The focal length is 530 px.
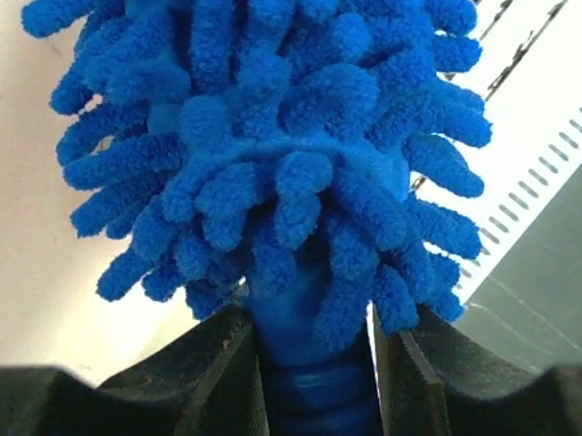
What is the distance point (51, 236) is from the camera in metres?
0.406

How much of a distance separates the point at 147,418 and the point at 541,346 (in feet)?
1.316

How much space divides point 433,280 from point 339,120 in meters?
0.039

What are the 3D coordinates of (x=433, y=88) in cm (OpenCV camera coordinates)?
(3.1, -2.8, 11.2)

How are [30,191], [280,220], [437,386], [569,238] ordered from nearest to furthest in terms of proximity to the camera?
[437,386]
[280,220]
[569,238]
[30,191]

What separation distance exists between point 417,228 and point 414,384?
0.043 m

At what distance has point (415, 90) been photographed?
111 millimetres

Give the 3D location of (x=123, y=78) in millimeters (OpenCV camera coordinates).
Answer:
(-35, -29, 111)

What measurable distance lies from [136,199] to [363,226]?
5.6cm

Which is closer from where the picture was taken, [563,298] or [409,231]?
[409,231]

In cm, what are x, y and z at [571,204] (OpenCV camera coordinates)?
(20.3, -1.0, 36.4)

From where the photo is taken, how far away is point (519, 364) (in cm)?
38.7

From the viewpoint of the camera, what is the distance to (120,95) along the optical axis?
4.44 inches

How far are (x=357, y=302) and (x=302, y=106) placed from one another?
0.042 metres

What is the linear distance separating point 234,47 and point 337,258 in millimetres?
48

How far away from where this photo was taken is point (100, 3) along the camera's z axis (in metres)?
0.120

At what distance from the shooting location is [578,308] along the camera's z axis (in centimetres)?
37.5

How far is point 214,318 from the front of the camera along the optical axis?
0.352ft

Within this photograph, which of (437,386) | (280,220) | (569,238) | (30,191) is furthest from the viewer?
(30,191)

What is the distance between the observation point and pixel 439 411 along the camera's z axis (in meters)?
0.054

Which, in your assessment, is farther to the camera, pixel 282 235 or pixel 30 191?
pixel 30 191

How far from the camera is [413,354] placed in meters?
0.086

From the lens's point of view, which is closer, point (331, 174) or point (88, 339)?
point (331, 174)
